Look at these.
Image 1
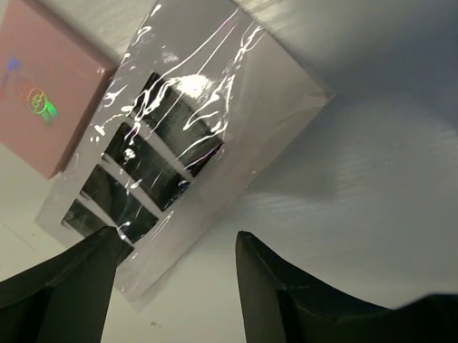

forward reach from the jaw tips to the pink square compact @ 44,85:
2.5 inches
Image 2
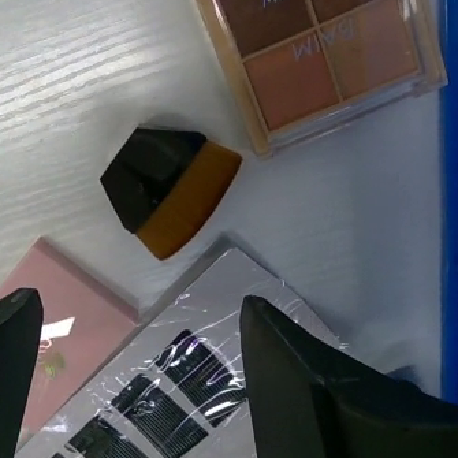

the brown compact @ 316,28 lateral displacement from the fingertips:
2.2 inches right
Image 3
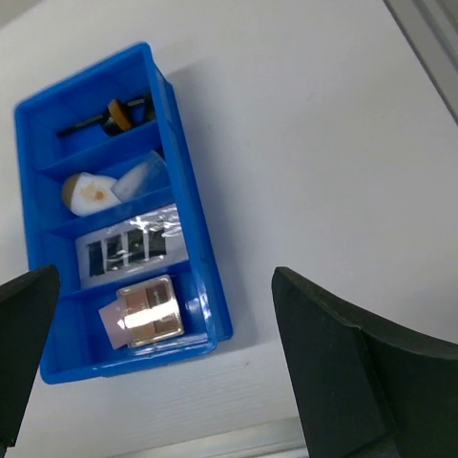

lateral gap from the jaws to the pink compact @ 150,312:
1.1 inches left
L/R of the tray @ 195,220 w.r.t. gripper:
Right
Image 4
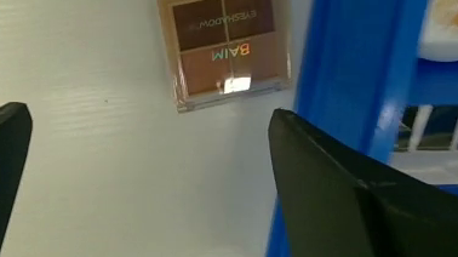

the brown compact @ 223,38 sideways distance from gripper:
1.4 inches right
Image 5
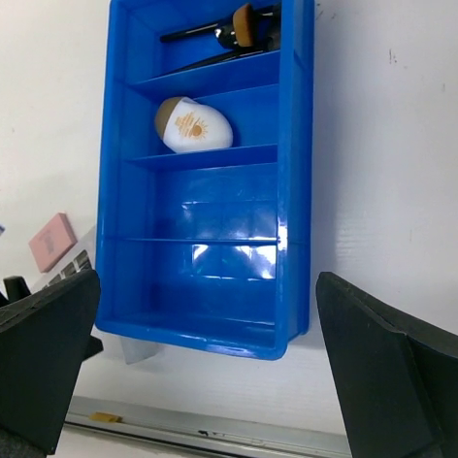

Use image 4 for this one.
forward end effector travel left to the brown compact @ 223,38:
3.5 inches
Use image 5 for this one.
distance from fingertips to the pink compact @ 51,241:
17.0 inches
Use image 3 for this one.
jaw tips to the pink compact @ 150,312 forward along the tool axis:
4.6 inches
